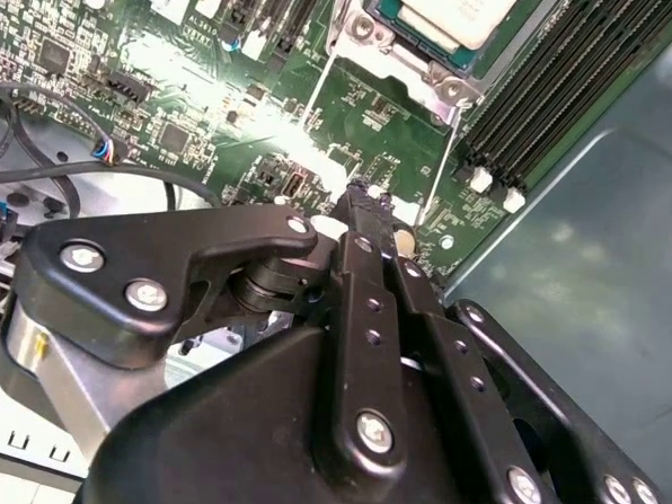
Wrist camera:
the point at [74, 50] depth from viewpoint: 0.186 m.
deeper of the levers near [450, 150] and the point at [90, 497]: The levers near [450, 150].
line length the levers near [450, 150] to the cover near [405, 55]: 0.051 m.
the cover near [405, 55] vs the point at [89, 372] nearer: The point at [89, 372].
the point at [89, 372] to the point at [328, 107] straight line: 0.163 m.
